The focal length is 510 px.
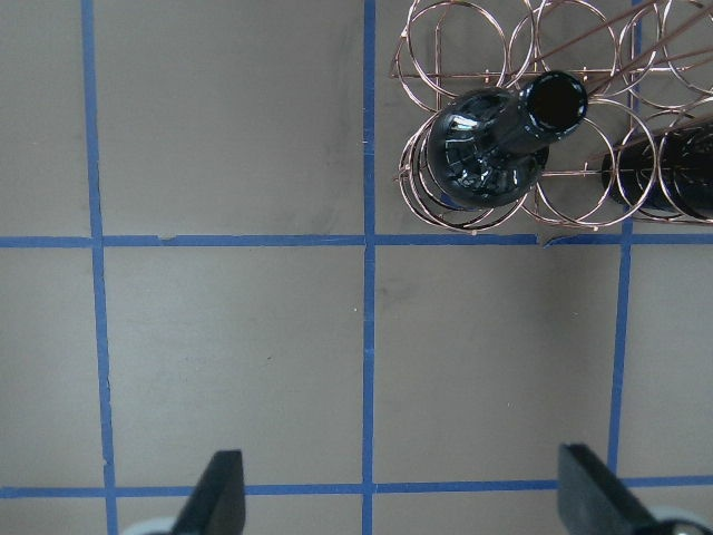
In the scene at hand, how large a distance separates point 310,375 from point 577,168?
30.8 centimetres

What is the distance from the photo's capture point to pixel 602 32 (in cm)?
45.1

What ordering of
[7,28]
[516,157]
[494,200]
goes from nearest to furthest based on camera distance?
[516,157], [494,200], [7,28]

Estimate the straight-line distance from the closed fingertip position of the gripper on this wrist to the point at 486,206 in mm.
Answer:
188

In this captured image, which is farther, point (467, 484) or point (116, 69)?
point (467, 484)

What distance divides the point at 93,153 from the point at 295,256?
19.8 cm

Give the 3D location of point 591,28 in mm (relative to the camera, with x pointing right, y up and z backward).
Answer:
(200, 208, -452)

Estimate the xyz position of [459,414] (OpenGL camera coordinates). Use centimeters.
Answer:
(9.1, -14.2, -48.8)

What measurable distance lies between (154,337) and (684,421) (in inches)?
20.08

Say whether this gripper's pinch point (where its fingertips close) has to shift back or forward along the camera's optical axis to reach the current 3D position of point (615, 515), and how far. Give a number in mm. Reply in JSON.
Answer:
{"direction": "back", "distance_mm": 48}

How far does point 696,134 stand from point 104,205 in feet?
1.528

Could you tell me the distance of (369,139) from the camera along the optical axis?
456 mm

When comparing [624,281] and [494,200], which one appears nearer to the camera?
[494,200]

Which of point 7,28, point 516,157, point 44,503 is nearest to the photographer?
point 516,157

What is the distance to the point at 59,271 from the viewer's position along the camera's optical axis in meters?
0.461

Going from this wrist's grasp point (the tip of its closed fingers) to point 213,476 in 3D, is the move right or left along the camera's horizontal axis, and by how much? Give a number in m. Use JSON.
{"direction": "left", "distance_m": 0.048}

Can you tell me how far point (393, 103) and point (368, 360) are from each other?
234mm

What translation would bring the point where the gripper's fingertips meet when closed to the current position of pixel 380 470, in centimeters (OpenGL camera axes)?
(0.6, -13.8, -33.2)

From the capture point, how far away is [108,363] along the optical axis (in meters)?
0.472

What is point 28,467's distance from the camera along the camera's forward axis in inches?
18.95

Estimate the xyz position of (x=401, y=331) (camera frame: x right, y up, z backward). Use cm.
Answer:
(3.6, -6.2, -47.7)

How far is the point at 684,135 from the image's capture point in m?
0.345

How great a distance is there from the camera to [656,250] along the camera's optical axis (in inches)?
18.73

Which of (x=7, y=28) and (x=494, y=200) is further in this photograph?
(x=7, y=28)

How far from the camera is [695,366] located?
49.0 cm

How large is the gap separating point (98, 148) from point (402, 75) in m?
0.274

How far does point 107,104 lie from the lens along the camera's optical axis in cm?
44.6
